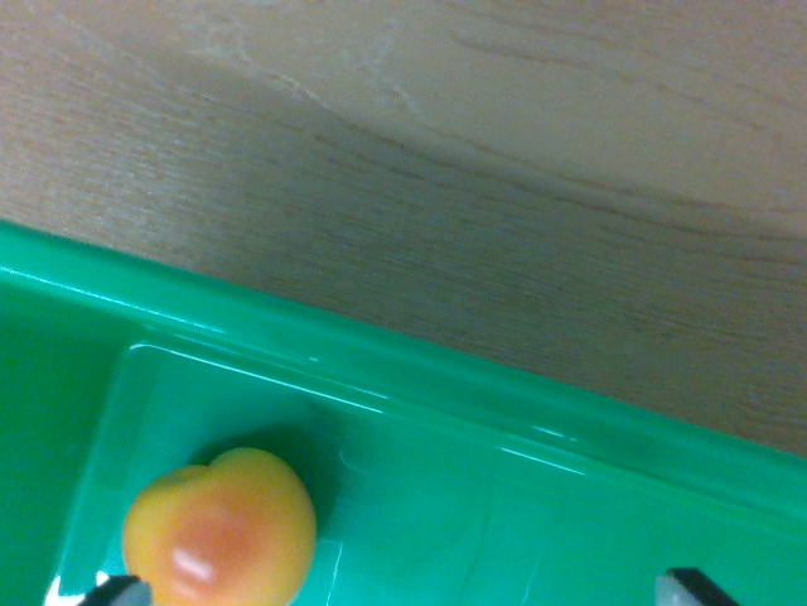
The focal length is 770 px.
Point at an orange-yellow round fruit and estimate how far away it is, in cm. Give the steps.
Location: (220, 533)
Edge pixels: (125, 527), (314, 527)
Size in pixels = 314 − 125 = 189 px
True size ≈ 6.0 cm
Depth = focal length × true size / size in pixels = 770 × 6.0 / 189 = 24.4 cm
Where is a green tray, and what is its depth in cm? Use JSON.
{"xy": [469, 480], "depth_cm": 29.0}
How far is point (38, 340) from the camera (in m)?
0.247
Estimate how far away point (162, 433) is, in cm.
29.2
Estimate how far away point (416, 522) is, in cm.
29.0
